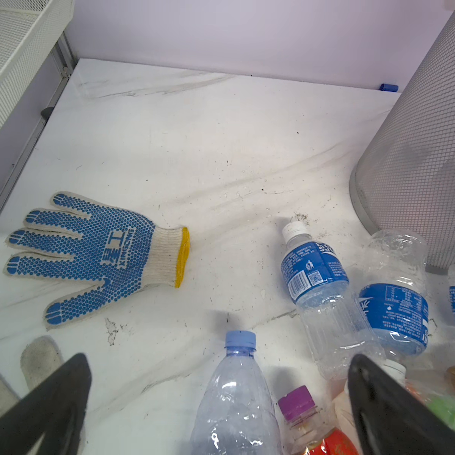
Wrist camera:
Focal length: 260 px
Trimming the picture from its left side, which would disappear sooner: the blue-dotted glove or the tall blue-capped bottle near x=234, y=397?
=> The blue-dotted glove.
Would the blue-dotted glove survive a crop that discards the left half of the image?
=> No.
Working up from the photo's lower edge, would the blue-dotted glove be met sooner than the tall blue-capped bottle near x=234, y=397?
=> No.
